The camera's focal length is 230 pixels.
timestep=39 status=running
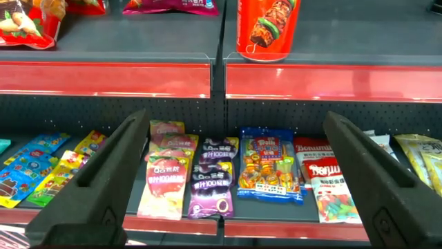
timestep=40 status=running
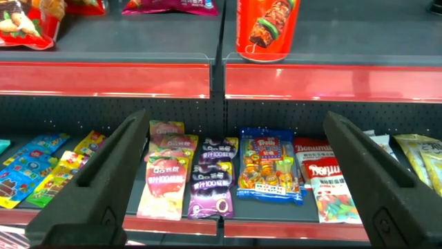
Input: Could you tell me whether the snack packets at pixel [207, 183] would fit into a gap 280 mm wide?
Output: Yep.
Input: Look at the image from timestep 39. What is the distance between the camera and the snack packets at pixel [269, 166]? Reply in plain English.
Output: Somewhere near 607 mm.
